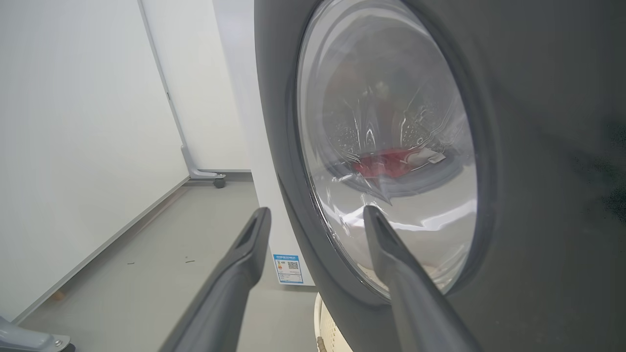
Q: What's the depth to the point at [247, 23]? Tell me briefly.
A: 32.7 cm from the camera.
